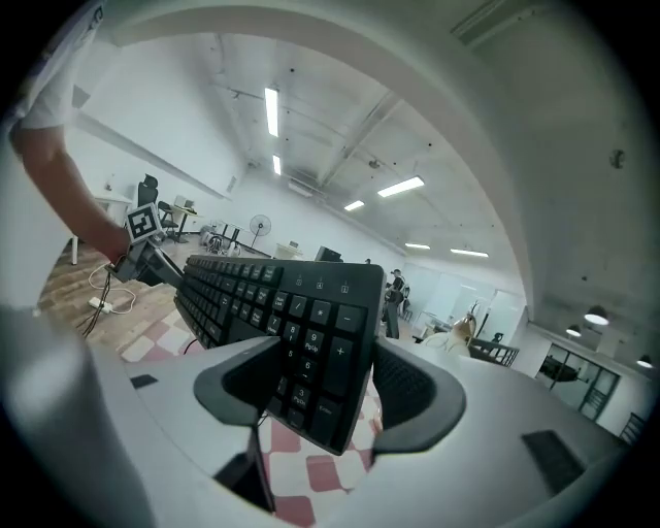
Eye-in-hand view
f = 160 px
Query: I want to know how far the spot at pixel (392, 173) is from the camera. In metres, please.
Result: 3.33 meters
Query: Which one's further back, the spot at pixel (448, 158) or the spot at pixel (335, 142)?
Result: the spot at pixel (335, 142)
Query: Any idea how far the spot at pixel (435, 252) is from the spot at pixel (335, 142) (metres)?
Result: 5.16 meters
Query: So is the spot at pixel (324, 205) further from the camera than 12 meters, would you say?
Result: no
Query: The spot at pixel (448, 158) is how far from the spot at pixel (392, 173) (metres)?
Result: 1.39 meters
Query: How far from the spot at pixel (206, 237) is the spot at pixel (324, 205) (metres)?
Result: 4.36 meters
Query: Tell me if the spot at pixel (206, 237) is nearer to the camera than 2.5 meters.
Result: no
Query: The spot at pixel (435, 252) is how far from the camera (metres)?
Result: 5.30 meters
